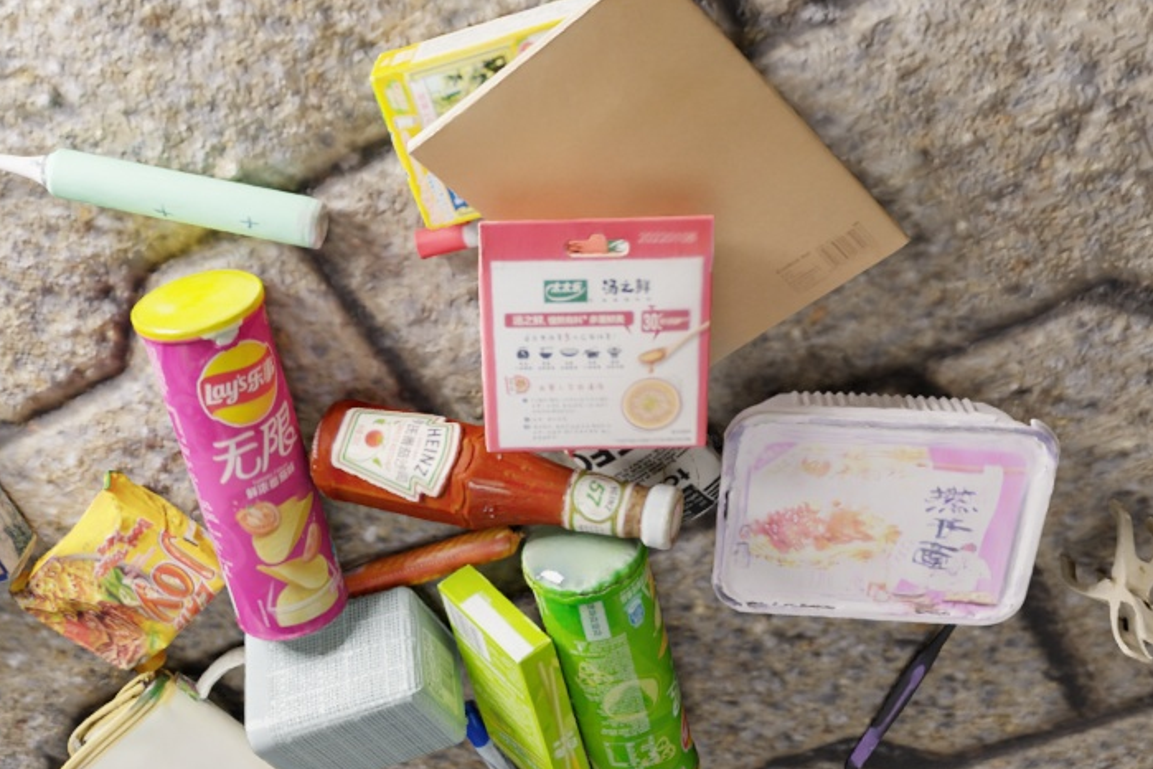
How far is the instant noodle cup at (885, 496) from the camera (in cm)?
83.7
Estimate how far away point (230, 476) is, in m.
0.821
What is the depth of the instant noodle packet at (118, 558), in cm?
93.8
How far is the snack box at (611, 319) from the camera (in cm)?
75.4
